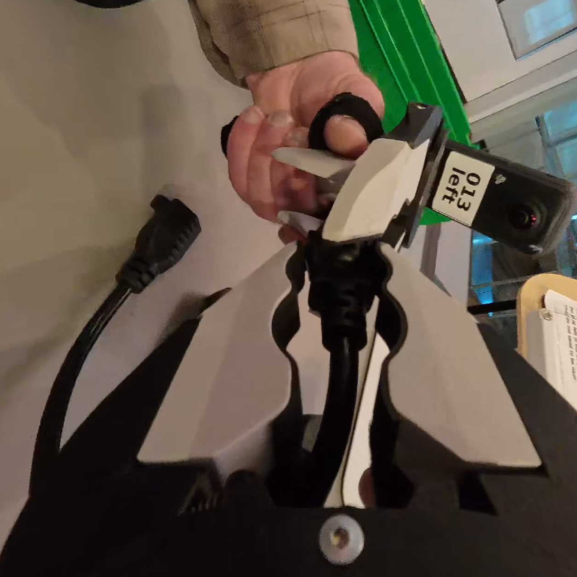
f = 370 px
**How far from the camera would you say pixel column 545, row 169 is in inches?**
Approximately 171.9 in.

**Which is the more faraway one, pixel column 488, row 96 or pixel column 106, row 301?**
Pixel column 488, row 96.

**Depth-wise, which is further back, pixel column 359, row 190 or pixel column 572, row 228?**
Pixel column 572, row 228.

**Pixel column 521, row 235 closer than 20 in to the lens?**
Yes.

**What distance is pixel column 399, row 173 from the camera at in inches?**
Approximately 5.2 in.

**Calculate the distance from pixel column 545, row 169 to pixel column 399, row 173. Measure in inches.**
Approximately 220.2 in.

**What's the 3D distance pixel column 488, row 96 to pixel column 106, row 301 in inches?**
Approximately 224.6 in.

